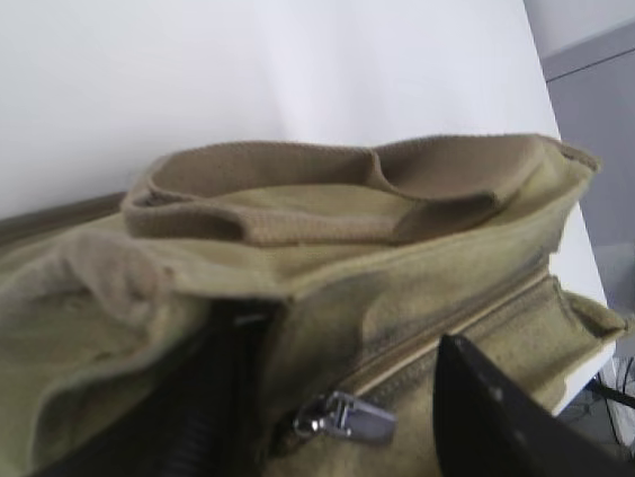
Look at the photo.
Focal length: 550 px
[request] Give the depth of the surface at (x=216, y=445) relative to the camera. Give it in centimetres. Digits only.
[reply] 9.8
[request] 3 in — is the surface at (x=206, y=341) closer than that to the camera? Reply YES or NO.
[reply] NO
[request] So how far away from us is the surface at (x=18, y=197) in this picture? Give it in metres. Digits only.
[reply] 0.240
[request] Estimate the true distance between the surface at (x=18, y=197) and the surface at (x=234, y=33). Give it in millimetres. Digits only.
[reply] 162
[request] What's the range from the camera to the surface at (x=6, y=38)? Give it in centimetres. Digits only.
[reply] 24.8
